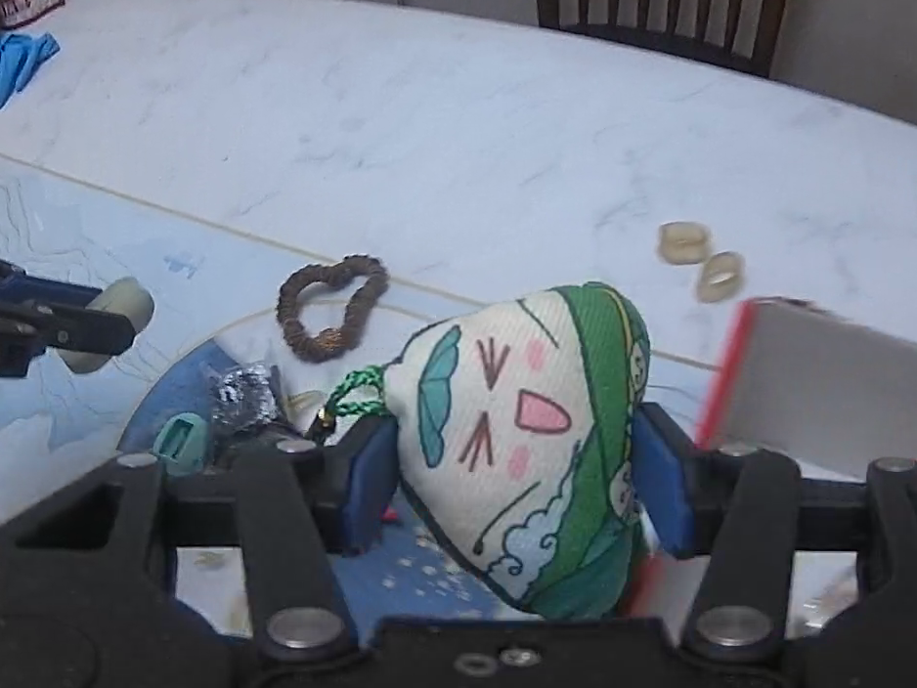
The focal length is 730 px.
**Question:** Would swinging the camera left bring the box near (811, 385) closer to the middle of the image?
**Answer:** no

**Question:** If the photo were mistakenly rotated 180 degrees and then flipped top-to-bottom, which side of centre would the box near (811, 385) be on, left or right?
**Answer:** left

